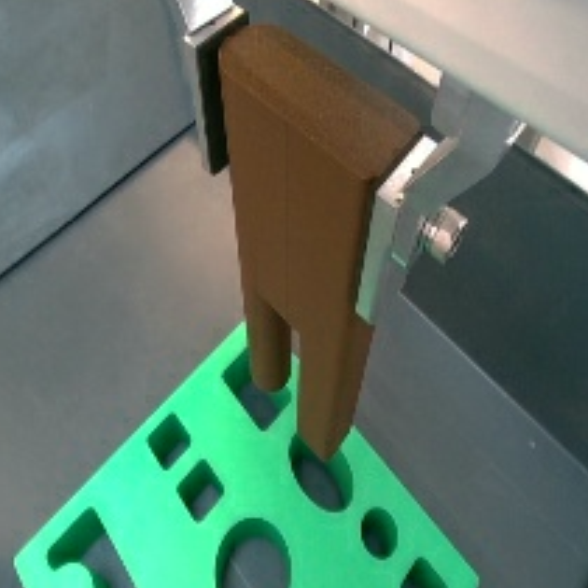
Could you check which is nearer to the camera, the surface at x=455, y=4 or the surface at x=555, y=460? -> the surface at x=455, y=4
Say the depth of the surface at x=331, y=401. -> 18.4cm
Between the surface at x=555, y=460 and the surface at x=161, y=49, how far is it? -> 54.4cm
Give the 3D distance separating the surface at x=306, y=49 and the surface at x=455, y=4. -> 7.0cm
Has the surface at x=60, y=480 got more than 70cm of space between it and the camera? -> no
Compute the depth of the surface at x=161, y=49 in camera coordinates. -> 53.7cm
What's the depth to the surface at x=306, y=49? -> 13.3cm
